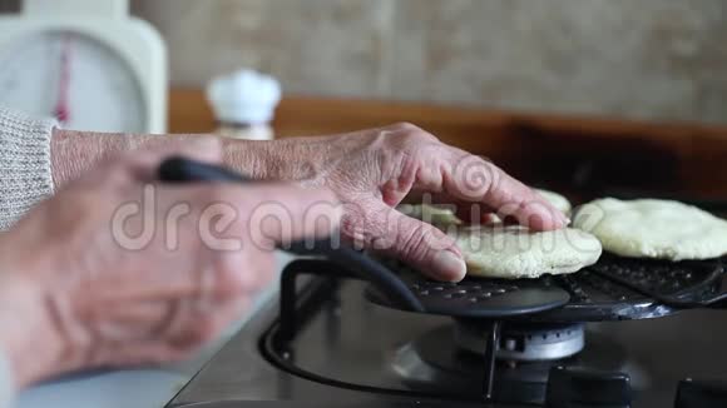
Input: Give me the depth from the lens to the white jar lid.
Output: around 108.2 centimeters
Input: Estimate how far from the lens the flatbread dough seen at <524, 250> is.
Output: around 72.4 centimeters
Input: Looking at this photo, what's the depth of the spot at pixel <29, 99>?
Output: around 108.1 centimeters
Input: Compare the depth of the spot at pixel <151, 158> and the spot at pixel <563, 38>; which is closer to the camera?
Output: the spot at pixel <151, 158>
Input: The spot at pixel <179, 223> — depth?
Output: around 54.2 centimeters
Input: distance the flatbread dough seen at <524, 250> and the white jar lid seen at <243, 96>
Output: around 42.0 centimeters
